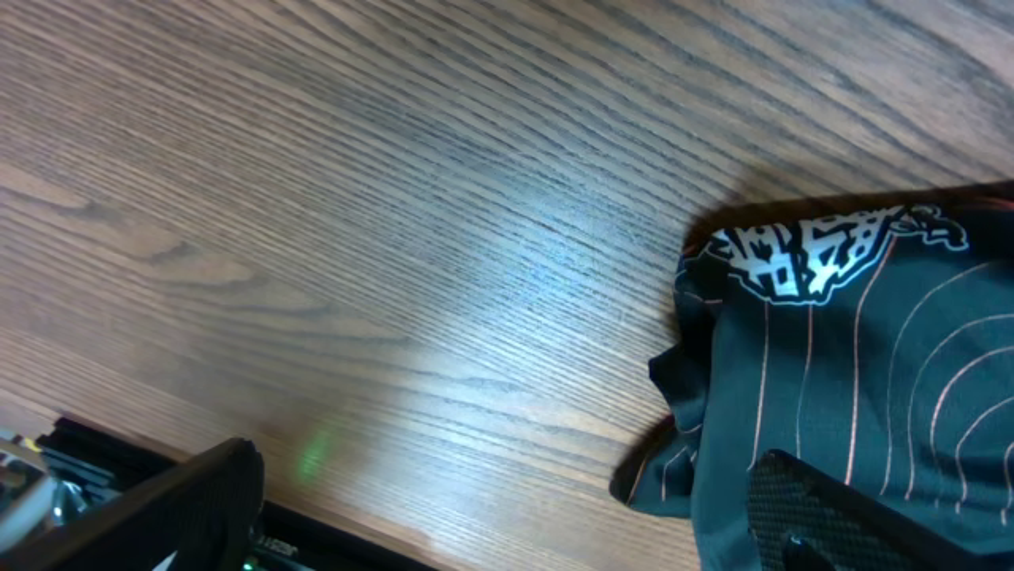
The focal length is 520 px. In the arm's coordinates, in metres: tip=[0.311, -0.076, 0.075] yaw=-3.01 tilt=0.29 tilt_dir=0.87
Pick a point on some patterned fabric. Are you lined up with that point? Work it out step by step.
Patterned fabric: pixel (840, 364)
Spot straight below the gripper: (565, 236)
Gap right in the image ≈ 0.074 m
Gap up in the image ≈ -0.006 m
Image right, in the arm's axes = (cos(yaw), sin(yaw)) = (cos(-3.01), sin(-3.01)) = (-0.991, -0.131)
Image up, in the arm's axes = (-sin(yaw), cos(yaw)) = (0.131, -0.991)
Move = gap right × image right + gap up × image up = 0.074 × (-0.991, -0.131) + (-0.006) × (0.131, -0.991) = (-0.074, -0.004) m
Target = tip + move = (0.311, -0.076) + (-0.074, -0.004) = (0.237, -0.080) m
Length of the move = √((-0.074)² + (-0.004)²) = 0.074 m
Lined up (within 0.02 m)? 0.074 ≥ 0.02, so no
